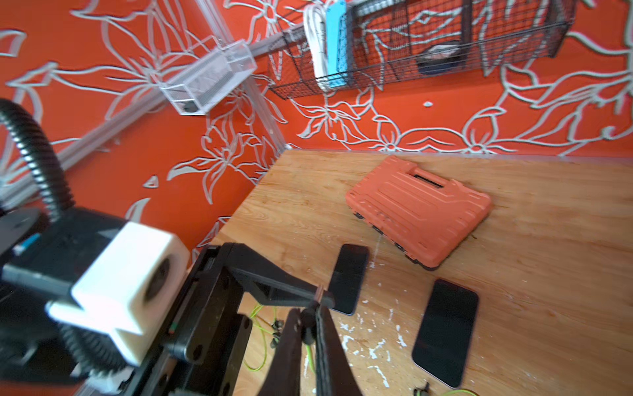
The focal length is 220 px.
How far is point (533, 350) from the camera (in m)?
0.32
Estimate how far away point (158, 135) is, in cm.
65.7
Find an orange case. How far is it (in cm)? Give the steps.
Pixel: (417, 219)
Opposite edges: (375, 167), (464, 239)
Apparent size = √((464 - 375)² + (239 - 167)²) = 114 px
Actual size ≈ 26.0 cm
Depth = focal length × actual size / apparent size = 220 × 26.0 / 114 = 50.2 cm
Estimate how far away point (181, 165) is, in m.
0.72
